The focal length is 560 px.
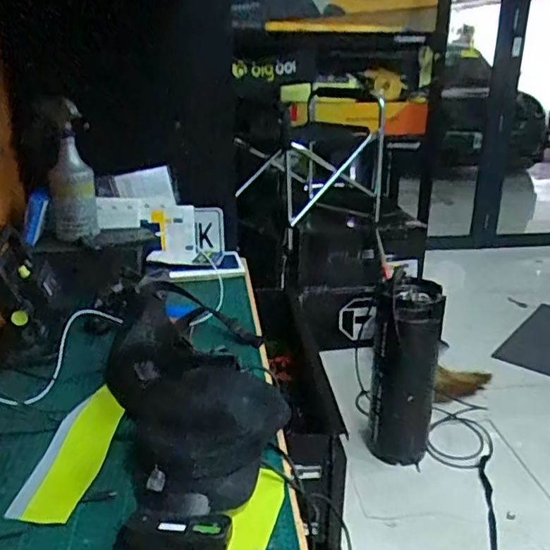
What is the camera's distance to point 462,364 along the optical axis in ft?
8.378

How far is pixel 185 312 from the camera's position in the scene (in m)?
1.051

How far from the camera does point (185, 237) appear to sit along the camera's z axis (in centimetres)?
137.5

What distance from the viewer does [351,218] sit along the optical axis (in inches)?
105.79

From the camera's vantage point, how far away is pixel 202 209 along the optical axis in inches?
53.92

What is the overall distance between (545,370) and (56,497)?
246.1 cm

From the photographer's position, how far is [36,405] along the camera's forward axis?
2.618 feet

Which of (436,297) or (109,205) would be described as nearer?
(109,205)

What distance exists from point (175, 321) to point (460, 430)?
146.3 centimetres

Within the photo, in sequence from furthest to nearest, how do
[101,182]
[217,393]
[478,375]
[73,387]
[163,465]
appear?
[478,375], [101,182], [73,387], [217,393], [163,465]

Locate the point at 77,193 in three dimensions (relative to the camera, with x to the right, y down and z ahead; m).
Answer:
(-0.435, -0.179, 1.241)

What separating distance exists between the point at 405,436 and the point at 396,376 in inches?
10.61

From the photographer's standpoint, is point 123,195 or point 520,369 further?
point 520,369

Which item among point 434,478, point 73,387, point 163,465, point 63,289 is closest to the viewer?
point 163,465

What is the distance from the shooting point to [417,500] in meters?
1.833

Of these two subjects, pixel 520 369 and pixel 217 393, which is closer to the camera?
pixel 217 393

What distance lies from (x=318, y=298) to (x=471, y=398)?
791mm

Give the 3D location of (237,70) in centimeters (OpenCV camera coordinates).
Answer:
(-17.4, -94.3, 259.7)

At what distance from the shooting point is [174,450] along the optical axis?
2.042 ft

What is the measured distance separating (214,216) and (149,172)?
7.30 inches

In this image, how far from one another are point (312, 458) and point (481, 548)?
3.523 ft

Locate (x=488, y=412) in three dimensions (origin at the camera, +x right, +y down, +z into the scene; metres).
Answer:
(0.819, 0.527, 2.167)

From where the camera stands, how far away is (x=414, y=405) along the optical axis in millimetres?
1941
